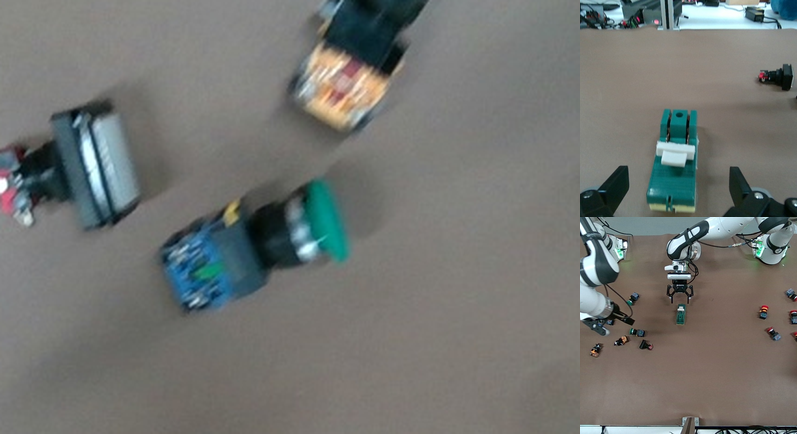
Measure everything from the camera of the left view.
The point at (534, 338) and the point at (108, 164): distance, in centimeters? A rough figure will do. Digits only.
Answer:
22
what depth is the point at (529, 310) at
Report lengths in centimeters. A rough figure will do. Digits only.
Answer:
35
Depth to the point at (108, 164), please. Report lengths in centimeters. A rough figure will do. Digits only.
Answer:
30
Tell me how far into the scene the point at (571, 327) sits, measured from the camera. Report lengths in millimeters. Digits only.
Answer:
350
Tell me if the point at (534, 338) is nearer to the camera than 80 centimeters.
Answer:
Yep
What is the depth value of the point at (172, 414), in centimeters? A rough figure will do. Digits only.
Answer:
36
